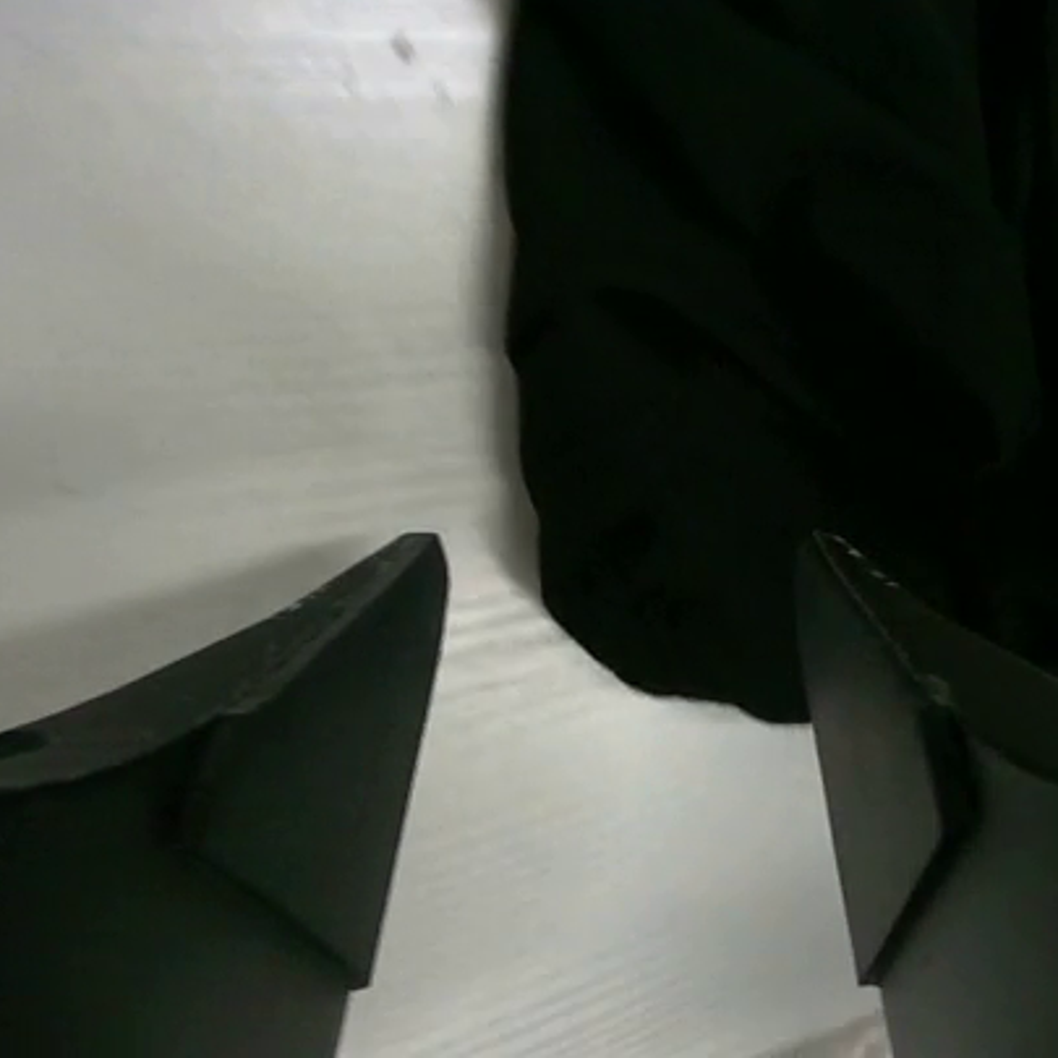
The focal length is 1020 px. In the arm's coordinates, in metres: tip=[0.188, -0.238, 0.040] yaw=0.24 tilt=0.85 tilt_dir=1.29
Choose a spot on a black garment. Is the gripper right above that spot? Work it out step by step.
Black garment: at (855, 58)
Spot straight below the gripper: (538, 519)
Gap right in the image ≈ 0.054 m
Gap up in the image ≈ 0.077 m
Image right, in the arm's axes = (cos(yaw), sin(yaw)) = (cos(0.24), sin(0.24)) = (0.971, 0.238)
Image up, in the arm's axes = (-sin(yaw), cos(yaw)) = (-0.238, 0.971)
Move = gap right × image right + gap up × image up = 0.054 × (0.971, 0.238) + 0.077 × (-0.238, 0.971) = (0.034, 0.088) m
Target = tip + move = (0.188, -0.238) + (0.034, 0.088) = (0.222, -0.150) m
Length of the move = √(0.034² + 0.088²) = 0.094 m
Lined up (within 0.02 m)? 0.094 ≥ 0.02, so no
